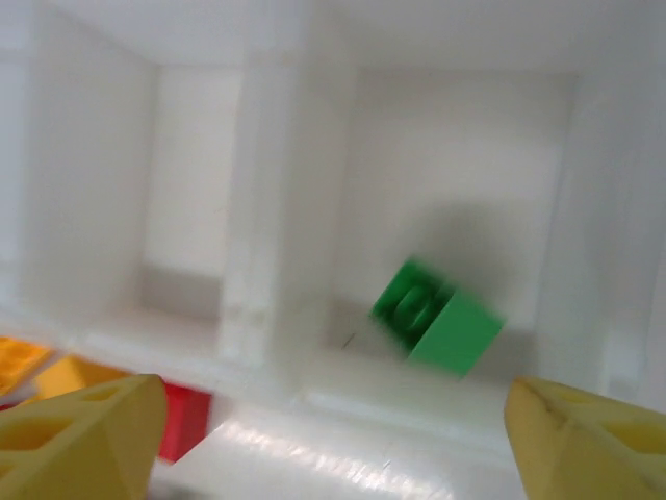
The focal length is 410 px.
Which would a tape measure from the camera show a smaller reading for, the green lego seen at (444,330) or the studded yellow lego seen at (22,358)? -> the green lego
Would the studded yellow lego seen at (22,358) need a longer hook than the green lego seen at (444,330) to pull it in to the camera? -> yes
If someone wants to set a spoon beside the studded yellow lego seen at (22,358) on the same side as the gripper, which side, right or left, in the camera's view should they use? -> right
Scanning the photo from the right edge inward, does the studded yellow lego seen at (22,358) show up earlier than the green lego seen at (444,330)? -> no
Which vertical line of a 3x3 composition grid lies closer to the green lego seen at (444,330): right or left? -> right
